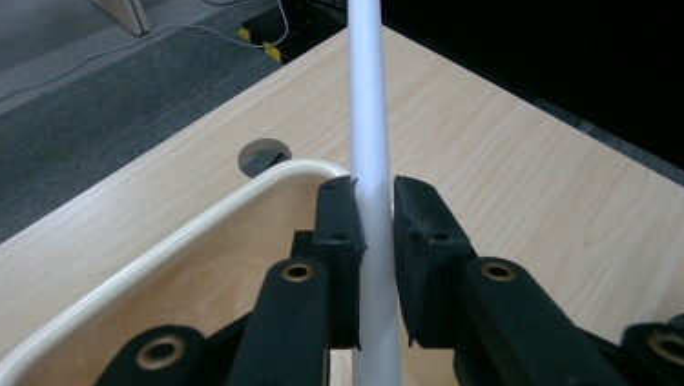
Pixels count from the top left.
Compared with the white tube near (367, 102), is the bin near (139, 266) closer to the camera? no
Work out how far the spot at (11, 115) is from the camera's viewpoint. 1.228 m
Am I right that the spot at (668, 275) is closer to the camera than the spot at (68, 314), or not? no
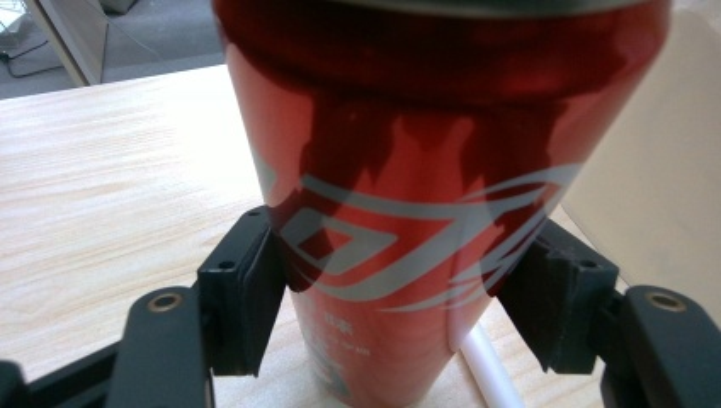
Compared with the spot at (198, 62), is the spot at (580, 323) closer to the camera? yes
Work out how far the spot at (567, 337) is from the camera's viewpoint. 0.070 m
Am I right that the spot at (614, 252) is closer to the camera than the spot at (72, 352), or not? no
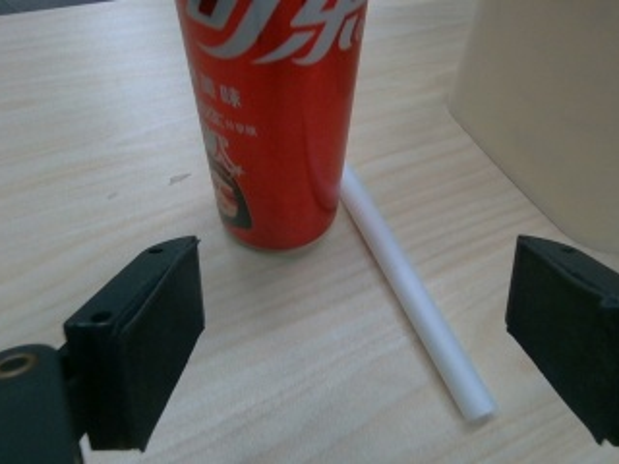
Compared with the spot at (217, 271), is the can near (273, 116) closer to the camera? yes
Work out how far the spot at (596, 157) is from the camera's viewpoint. 0.177 m
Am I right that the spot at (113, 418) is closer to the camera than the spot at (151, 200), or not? yes
